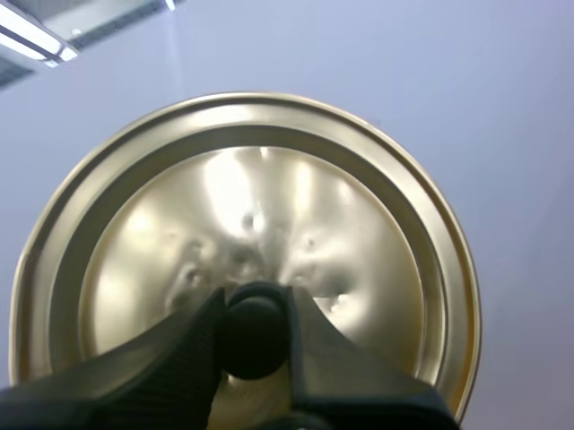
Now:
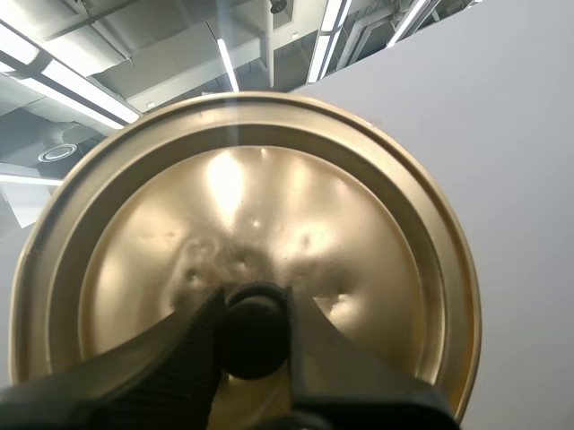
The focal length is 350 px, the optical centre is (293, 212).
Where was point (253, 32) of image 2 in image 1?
out of view
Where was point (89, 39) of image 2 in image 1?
out of view
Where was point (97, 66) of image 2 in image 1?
out of view
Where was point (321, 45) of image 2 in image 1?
out of view
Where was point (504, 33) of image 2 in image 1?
out of view
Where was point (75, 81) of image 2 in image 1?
out of view
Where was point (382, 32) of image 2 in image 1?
out of view
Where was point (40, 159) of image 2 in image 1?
out of view
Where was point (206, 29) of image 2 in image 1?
out of view
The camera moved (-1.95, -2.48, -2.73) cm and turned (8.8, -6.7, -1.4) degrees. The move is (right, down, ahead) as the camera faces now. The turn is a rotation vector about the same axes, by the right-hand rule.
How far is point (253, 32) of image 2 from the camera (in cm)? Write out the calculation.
Same point in image 1: out of view, so can't triangulate
Depth by eye ≈ 278.6 cm
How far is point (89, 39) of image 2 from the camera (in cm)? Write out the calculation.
Same point in image 1: out of view, so can't triangulate
Depth by eye ≈ 213.1 cm
